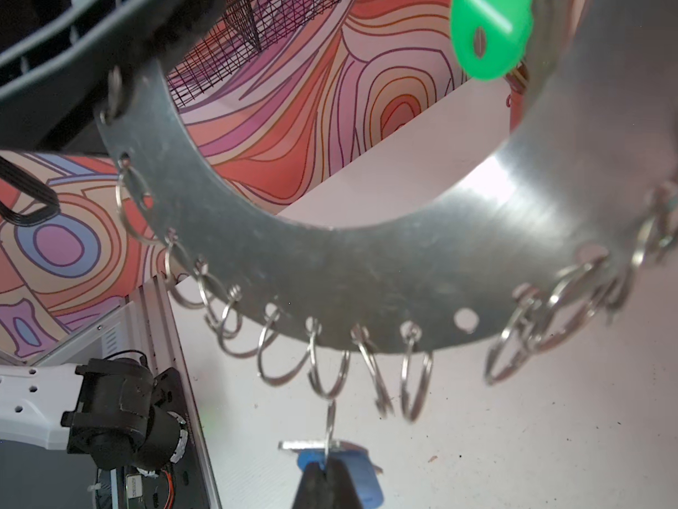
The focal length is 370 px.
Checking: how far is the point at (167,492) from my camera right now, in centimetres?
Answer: I'd estimate 40.2 centimetres.
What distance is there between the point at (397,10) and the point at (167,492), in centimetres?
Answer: Looks like 74.0 centimetres.
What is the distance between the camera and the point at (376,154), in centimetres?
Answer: Estimated at 68.5 centimetres.
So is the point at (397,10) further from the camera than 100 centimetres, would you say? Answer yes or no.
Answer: No.
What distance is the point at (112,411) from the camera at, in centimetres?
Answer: About 34.0 centimetres from the camera.
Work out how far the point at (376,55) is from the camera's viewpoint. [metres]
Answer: I'd say 0.670 metres.
